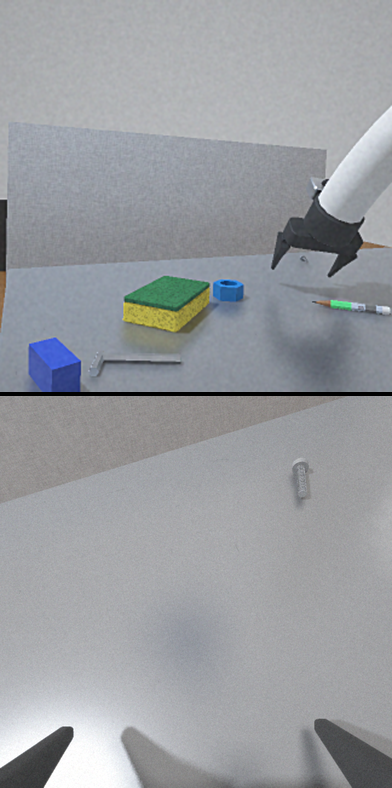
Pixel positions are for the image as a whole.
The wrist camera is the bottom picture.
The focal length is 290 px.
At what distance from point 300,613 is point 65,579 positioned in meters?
0.15

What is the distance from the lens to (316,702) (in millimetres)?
135

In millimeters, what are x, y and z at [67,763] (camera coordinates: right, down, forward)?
(-59, 78, 134)

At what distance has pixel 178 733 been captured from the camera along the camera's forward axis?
135 mm

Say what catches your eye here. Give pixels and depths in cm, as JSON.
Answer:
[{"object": "bolt", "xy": [300, 471], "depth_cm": 20.6}]

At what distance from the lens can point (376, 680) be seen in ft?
0.45

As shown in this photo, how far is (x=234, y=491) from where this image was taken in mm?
216

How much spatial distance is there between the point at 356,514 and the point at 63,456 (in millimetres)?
474

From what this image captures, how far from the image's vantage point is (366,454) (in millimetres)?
220

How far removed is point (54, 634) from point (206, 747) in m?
0.10

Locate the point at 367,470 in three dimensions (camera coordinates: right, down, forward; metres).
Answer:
(0.123, -0.087, 0.211)

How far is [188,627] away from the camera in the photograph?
0.16 m

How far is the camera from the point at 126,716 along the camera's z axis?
0.465 feet

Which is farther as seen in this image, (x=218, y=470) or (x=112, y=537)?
(x=218, y=470)

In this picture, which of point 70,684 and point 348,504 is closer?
point 70,684

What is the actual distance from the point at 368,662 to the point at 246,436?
0.20m

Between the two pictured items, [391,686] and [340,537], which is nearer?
[391,686]

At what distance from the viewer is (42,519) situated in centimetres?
22.5
